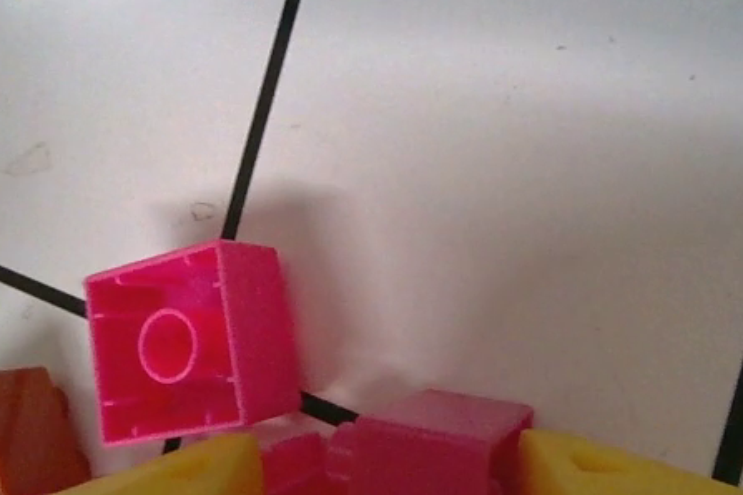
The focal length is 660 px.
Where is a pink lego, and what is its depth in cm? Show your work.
Pixel: (191, 324)
Opposite edges: (93, 352), (292, 326)
Apparent size = sqrt((292 - 93)^2 + (352 - 326)^2) = 201 px
Physical size: about 3.6 cm
Depth = focal length * physical size / apparent size = 660 * 3.6 / 201 = 11.8 cm
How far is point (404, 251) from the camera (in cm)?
12.3
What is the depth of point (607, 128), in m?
0.111
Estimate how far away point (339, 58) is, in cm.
13.3
